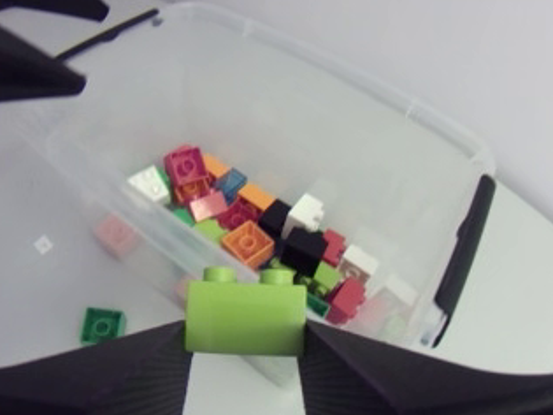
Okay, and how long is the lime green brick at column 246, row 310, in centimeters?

3.1 cm

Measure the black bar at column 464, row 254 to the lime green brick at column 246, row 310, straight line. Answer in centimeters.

12.6 cm

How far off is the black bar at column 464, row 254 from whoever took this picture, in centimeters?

17.3 cm

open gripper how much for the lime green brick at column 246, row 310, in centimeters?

1.9 cm

